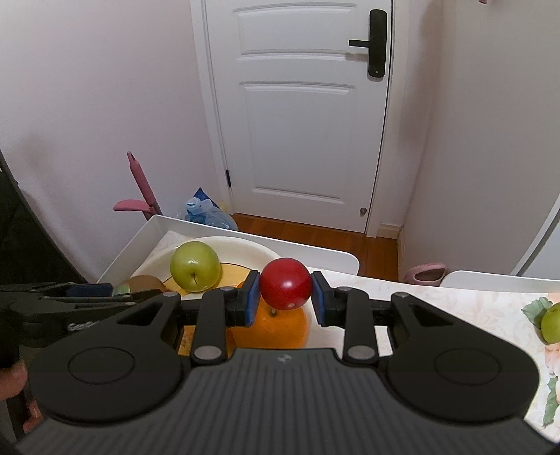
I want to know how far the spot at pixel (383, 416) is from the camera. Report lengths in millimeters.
Roughly 36 mm

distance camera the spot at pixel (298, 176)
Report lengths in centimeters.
Roughly 126.3 cm

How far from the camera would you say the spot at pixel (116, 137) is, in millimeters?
Roughly 689 mm

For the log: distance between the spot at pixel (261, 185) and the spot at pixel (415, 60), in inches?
Roughly 37.8 in

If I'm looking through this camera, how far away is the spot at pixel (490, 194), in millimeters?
Roughly 418 mm

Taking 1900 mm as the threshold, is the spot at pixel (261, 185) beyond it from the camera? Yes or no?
No

